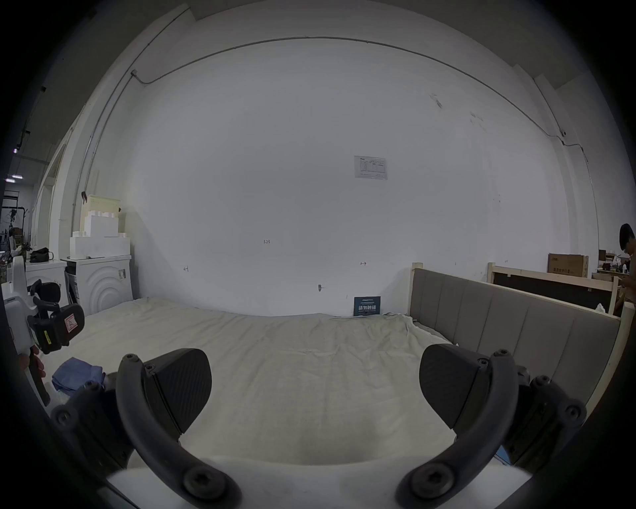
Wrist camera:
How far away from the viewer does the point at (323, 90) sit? approximately 43.5 inches
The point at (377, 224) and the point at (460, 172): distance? approximately 35.0 inches
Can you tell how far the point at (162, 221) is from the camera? approximately 45.3 inches
